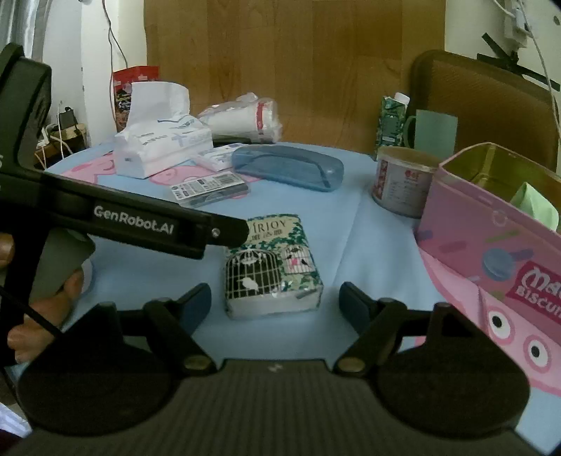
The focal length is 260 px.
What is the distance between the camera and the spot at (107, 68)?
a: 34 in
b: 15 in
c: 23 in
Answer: c
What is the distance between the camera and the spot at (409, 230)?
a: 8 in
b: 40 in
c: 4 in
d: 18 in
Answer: a
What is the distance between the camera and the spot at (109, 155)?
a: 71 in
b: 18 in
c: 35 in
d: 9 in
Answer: b
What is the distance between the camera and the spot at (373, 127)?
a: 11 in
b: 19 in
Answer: b
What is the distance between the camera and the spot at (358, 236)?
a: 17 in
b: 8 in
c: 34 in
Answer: b
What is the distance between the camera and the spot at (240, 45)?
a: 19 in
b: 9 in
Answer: a
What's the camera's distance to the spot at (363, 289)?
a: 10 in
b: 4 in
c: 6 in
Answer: c
